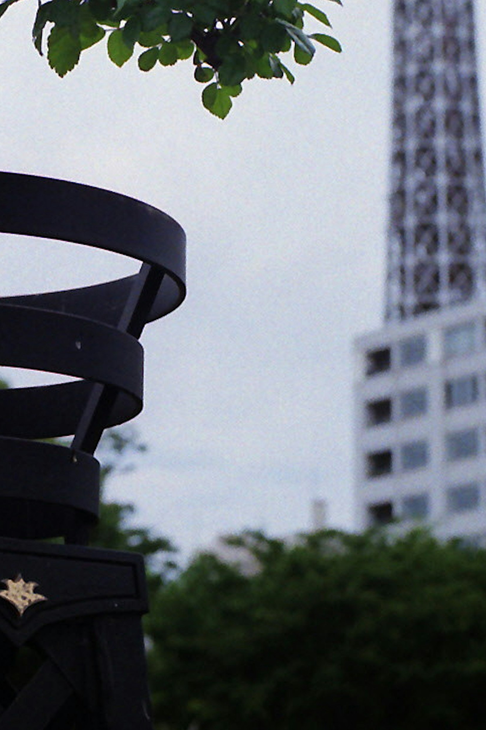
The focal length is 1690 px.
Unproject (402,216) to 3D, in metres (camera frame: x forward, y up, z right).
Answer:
(77.07, 6.73, 7.23)

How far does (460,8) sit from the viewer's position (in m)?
76.9

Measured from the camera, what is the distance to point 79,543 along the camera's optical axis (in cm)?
243

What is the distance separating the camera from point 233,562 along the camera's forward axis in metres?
34.2

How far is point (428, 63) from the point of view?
76118 mm

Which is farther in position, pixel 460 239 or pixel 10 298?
pixel 460 239

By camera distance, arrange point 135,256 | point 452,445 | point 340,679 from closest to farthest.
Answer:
point 135,256
point 340,679
point 452,445

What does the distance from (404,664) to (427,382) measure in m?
41.6

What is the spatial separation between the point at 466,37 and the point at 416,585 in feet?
173

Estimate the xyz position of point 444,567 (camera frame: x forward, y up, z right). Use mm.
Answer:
(27678, -3190, 3199)

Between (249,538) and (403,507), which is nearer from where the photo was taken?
(249,538)

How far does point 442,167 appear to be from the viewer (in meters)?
76.3

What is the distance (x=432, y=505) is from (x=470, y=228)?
15.3 meters

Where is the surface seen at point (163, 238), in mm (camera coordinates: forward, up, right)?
(2488, 186, -116)

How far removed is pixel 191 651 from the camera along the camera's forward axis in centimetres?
2768

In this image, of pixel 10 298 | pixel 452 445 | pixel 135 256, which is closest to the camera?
pixel 135 256

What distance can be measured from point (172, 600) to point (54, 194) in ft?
86.9

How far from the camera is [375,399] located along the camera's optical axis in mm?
69793

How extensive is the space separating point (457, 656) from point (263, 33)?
24456mm

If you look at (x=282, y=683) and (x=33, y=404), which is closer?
(x=33, y=404)

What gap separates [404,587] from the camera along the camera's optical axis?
1065 inches

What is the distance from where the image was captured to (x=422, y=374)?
67.4 m

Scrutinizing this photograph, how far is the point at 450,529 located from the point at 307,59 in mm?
64234
